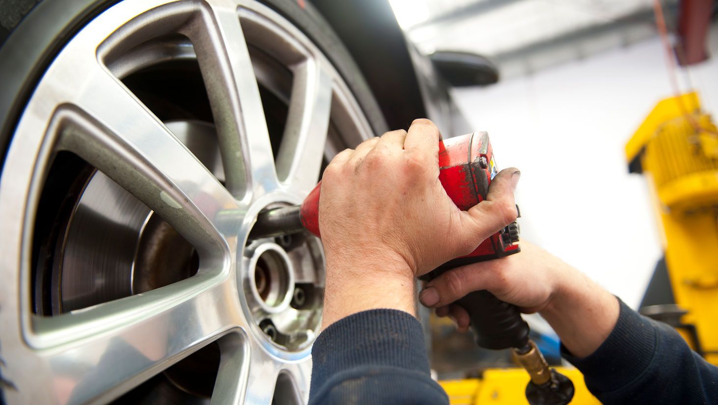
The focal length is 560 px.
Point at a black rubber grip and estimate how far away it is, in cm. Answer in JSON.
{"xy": [495, 321], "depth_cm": 52.3}
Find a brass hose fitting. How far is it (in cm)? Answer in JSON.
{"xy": [533, 363], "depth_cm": 56.8}
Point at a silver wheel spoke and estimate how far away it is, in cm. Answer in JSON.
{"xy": [146, 159], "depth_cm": 41.8}
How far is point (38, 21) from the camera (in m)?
0.361
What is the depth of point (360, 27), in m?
0.681
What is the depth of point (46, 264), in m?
0.402
